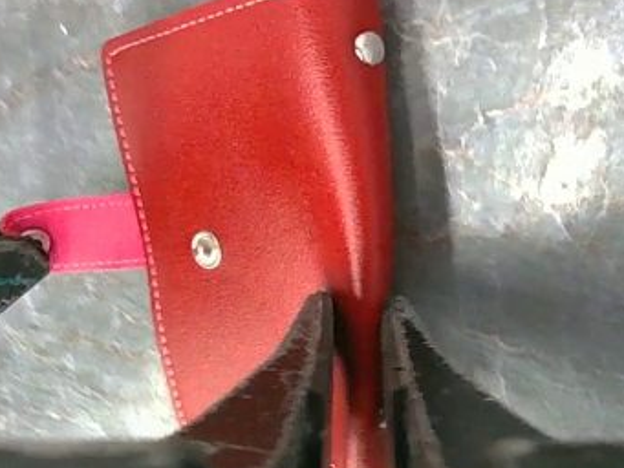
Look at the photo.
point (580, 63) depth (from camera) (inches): 4.7
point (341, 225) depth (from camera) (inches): 5.5
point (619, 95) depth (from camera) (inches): 4.6
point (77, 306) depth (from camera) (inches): 9.6
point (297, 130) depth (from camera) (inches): 5.6
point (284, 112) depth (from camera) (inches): 5.6
